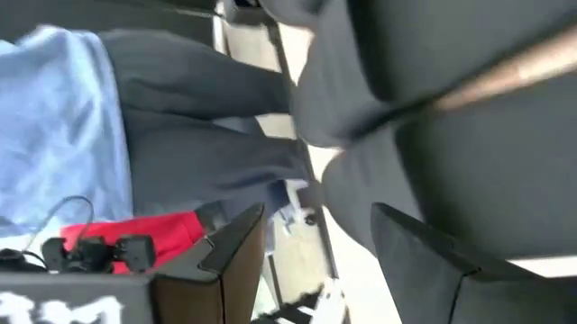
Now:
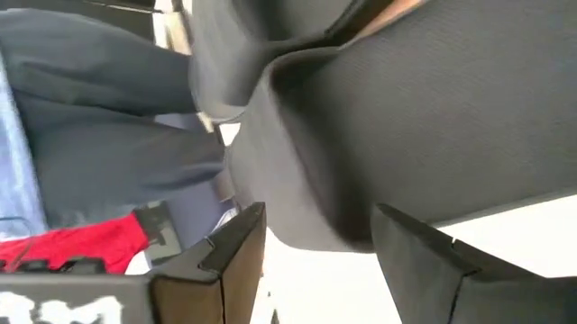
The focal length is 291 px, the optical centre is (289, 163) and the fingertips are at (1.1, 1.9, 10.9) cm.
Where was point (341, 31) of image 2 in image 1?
[445, 90]
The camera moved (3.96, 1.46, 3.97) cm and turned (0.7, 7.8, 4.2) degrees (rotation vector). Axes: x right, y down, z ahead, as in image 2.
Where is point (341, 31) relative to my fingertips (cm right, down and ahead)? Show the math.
Match in image 1: (445, 90)
Lens distortion: small
Corrected for the turn = (445, 90) rotated by (-0.7, -7.8, -4.2) degrees = (392, 89)
Disparity in y = 89 - 31 = 58 px
Pixels from centre = 89 - 163 = -74 px
Depth = (focal length * move down - pixels from centre * move ahead) / disparity = (291 * 1.46 - (-74) * 3.97) / 58 = (424.86 - (-293.78)) / 58 = 718.64 / 58 = 12.4 cm
Right of the camera = (x - centre x) * depth / focal length = (341 - 289) * 12.4 / 291 = 2.2 cm
Down from the camera = (y - centre y) * depth / focal length = (31 - 163) * 12.4 / 291 = -5.6 cm
From the fingertips = (right, down, depth) - fingertips = (2.2, -5.6, 12.4) - (1.1, 1.9, 10.9) = (1.1, -7.5, 1.5) cm
If I closed now, would that point be between the fingertips? no
